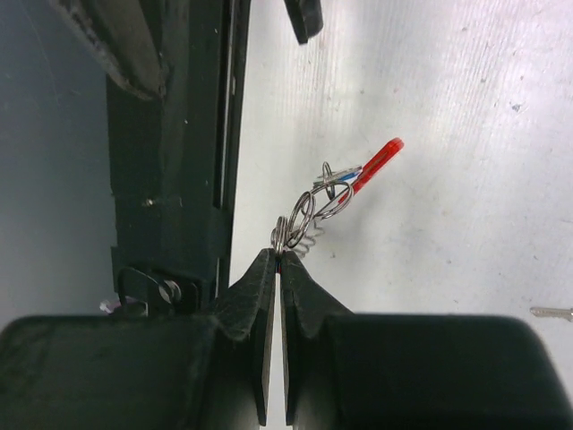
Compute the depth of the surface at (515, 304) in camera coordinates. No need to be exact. It's roughly 0.30 metres from the lens.
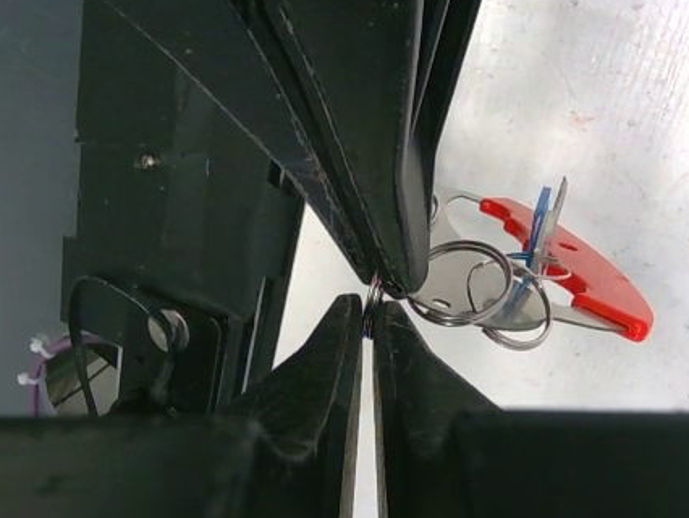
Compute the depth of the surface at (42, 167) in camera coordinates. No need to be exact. It's roughly 0.42 metres from the lens.
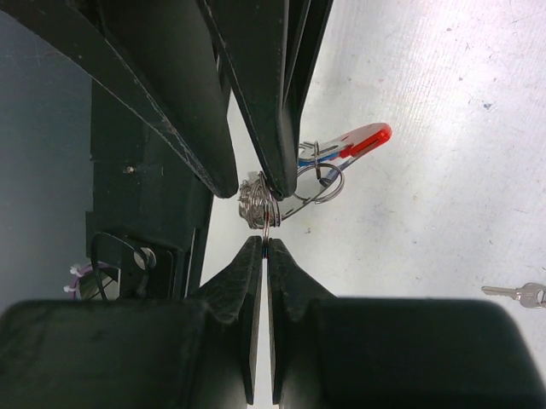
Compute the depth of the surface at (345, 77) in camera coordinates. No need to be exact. It's roughly 0.29 metres from the lens.
